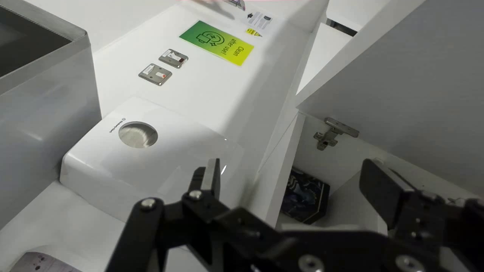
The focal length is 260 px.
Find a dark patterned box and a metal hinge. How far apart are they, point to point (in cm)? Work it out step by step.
Dark patterned box: pixel (308, 196), depth ≈ 63.9 cm
Metal hinge: pixel (328, 136), depth ≈ 55.9 cm
Gap in the image plane ≈ 15.0 cm
Depth gap = 63.9 − 55.9 = 8.0 cm
Distance = √(gap in the image plane² + depth gap²) = √(15.0² + 8.0²) = 17.0 cm
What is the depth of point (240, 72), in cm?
105.6
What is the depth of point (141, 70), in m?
0.89
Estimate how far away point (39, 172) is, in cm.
50.2
